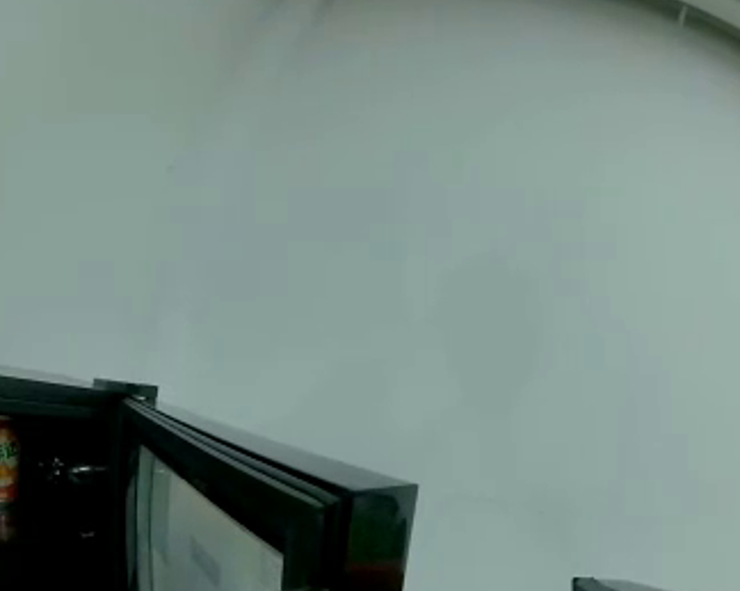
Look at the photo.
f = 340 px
closest to cam between pixel column 679, row 548 and pixel column 526, row 133?
1) pixel column 526, row 133
2) pixel column 679, row 548
2)

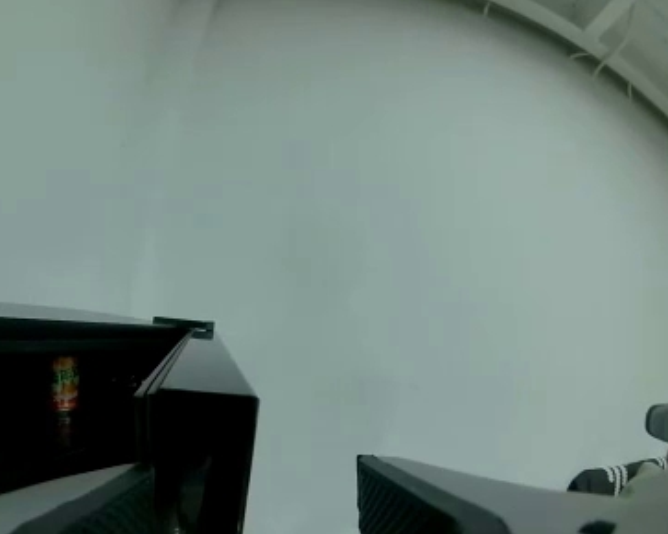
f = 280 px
closest to cam between the can at column 61, row 385 and pixel column 2, row 240?
1) the can at column 61, row 385
2) pixel column 2, row 240
1)

